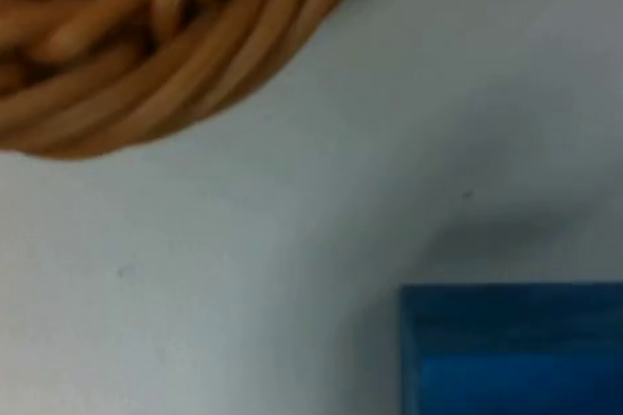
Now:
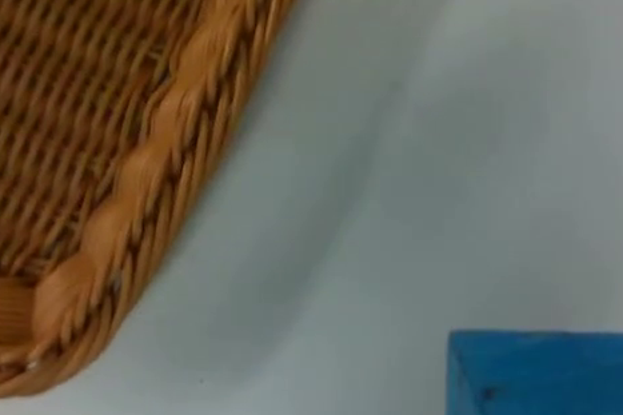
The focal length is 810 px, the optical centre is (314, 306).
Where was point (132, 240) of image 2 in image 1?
out of view
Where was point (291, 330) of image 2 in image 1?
out of view
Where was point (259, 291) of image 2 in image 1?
out of view
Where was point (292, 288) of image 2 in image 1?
out of view
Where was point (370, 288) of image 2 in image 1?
out of view
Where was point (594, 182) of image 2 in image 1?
out of view
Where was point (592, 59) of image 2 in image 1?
out of view
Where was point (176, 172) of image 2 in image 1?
out of view
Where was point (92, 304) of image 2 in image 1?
out of view
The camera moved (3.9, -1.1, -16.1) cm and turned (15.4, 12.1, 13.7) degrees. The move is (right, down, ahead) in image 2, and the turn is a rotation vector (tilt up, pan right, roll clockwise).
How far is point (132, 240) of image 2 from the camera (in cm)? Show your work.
Same point in image 1: out of view, so can't triangulate
Depth by eye ≈ 23.7 cm
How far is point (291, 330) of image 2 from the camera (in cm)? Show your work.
Same point in image 1: out of view, so can't triangulate
Depth by eye ≈ 31.0 cm
